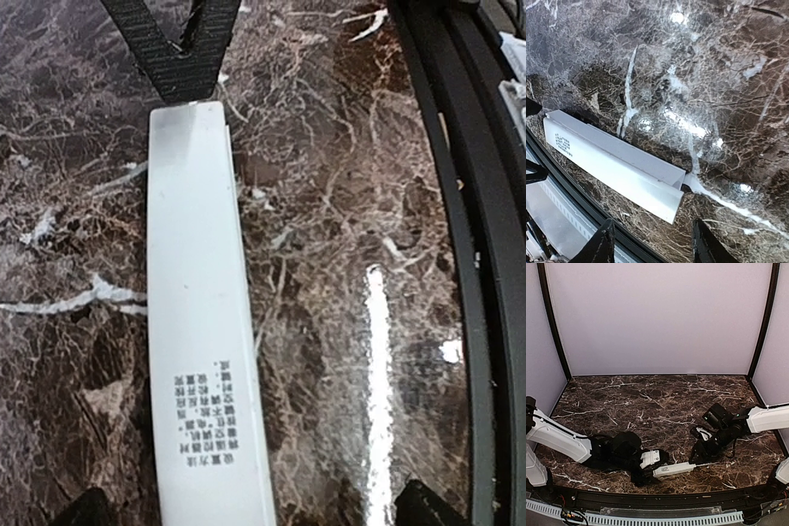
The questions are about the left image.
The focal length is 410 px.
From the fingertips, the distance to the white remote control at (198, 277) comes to 7 cm.
